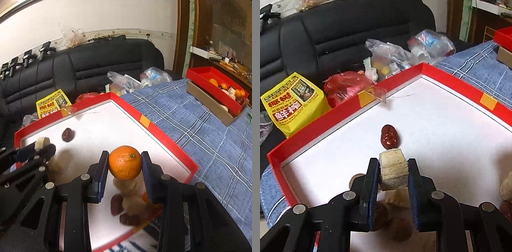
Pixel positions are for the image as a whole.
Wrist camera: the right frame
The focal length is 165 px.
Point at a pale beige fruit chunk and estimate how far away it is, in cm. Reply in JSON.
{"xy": [392, 167], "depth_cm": 10.2}
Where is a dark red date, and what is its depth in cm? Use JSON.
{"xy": [389, 136], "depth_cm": 16.9}
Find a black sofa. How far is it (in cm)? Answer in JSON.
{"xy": [335, 39], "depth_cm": 82.4}
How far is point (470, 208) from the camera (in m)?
0.068
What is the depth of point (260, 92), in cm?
70.8
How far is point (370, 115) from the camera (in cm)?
21.0
